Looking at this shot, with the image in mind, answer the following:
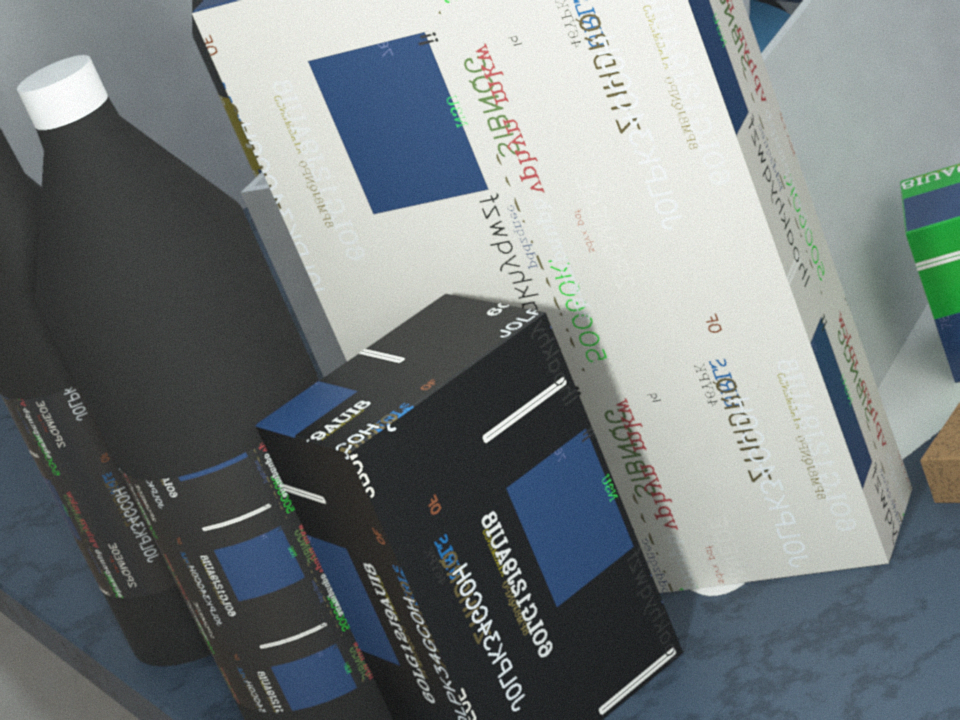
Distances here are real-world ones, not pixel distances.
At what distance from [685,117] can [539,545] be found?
0.174 meters

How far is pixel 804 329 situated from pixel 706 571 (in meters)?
0.131

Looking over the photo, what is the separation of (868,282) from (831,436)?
0.177 metres

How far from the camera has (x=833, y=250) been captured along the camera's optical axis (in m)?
1.140

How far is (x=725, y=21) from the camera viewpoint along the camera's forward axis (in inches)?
37.91

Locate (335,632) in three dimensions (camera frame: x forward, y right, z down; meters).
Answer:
(1.012, -0.058, 0.109)

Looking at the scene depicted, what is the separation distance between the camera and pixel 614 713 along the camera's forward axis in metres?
1.011

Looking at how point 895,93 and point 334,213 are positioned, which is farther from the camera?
point 895,93

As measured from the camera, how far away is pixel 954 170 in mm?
1150

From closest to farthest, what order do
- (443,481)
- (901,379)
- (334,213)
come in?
(443,481) < (334,213) < (901,379)

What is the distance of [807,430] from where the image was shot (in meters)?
1.011

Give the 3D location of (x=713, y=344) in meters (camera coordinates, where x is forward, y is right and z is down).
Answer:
(1.004, 0.093, -0.006)

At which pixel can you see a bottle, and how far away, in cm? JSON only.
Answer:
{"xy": [189, 392], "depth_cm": 96.2}

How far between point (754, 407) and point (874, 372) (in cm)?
16.8

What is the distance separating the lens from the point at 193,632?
1.173 metres

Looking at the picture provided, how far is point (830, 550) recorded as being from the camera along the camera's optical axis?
3.406 feet

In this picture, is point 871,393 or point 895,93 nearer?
point 871,393

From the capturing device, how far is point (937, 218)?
1112 mm
